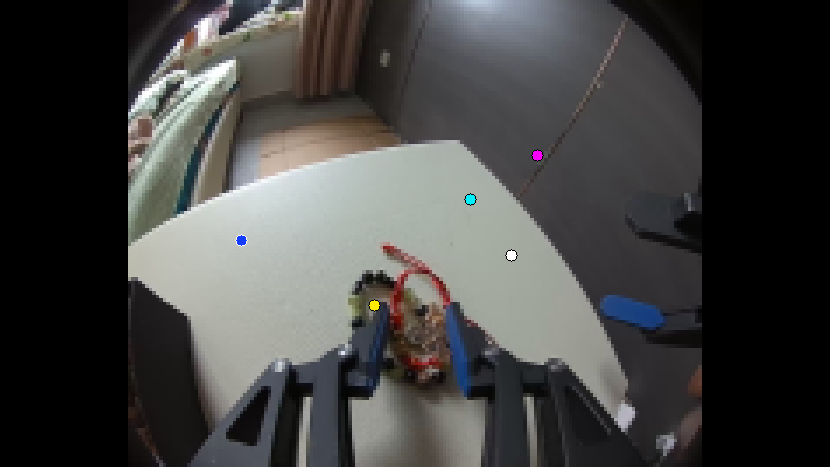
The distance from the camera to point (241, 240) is 123 mm.
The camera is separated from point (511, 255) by 171 mm.
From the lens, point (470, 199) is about 195 mm away.
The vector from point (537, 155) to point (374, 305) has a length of 558 mm.
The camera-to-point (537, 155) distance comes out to 474 mm.
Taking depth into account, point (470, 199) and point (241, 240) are 193 mm apart.
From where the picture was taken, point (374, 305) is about 127 mm away.
